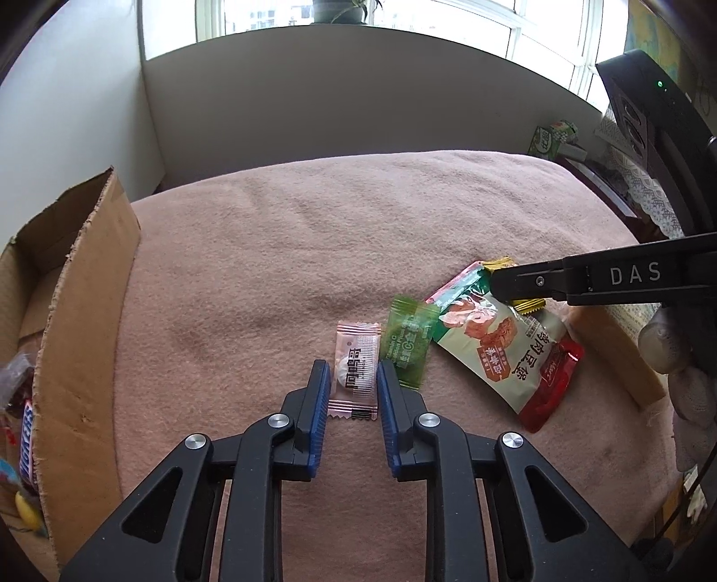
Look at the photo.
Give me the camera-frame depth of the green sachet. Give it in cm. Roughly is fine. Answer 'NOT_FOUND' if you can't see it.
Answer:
13
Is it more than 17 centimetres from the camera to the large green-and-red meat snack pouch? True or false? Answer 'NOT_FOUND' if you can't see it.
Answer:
false
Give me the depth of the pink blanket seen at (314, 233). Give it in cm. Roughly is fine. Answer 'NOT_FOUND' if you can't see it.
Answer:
18
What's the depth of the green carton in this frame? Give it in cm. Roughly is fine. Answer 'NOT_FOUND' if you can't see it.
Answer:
60
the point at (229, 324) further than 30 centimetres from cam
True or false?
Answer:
false
